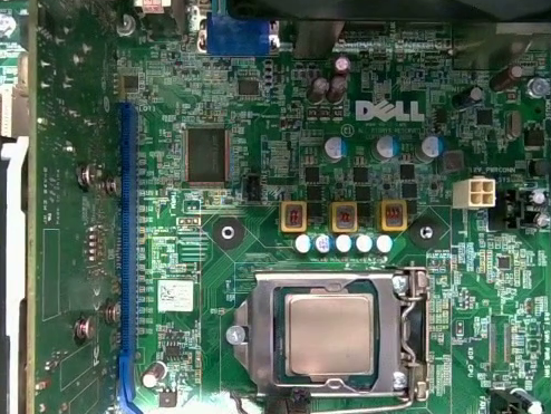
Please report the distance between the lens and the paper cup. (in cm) I can't answer that: there isn't a paper cup in the photo.
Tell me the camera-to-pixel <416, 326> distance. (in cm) approx. 16.7 centimeters
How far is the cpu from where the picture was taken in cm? approx. 16.0 centimeters
